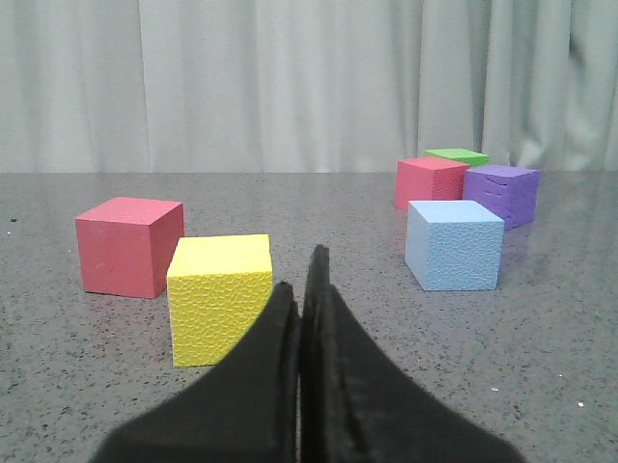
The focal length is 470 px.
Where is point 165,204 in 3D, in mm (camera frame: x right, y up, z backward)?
(-120, 5, -396)

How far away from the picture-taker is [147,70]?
74.0 cm

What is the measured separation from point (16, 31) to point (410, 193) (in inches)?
25.06

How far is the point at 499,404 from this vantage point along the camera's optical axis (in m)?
0.26

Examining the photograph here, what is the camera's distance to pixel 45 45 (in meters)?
0.73

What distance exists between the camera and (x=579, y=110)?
2.631 ft

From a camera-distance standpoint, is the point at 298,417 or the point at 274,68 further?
the point at 274,68

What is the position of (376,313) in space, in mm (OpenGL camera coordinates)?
(48, -76, -346)

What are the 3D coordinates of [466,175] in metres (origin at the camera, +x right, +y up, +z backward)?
(0.181, 0.040, -0.546)

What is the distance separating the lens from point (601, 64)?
2.532ft

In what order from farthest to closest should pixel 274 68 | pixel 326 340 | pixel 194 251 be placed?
pixel 274 68
pixel 194 251
pixel 326 340

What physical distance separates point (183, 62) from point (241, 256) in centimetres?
54.0

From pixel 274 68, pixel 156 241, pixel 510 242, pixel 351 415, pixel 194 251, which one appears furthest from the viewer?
pixel 274 68

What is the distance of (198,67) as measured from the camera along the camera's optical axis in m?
0.74

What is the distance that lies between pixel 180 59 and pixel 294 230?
0.38 metres

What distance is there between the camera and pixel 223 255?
0.962 feet

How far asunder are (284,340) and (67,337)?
0.28 m

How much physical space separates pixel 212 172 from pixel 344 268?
0.43m

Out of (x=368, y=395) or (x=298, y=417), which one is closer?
(x=368, y=395)

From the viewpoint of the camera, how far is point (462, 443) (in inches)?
2.20

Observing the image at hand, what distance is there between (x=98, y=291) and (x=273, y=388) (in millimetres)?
346

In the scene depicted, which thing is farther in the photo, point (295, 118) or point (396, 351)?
point (295, 118)

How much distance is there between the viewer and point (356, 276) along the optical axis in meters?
0.41
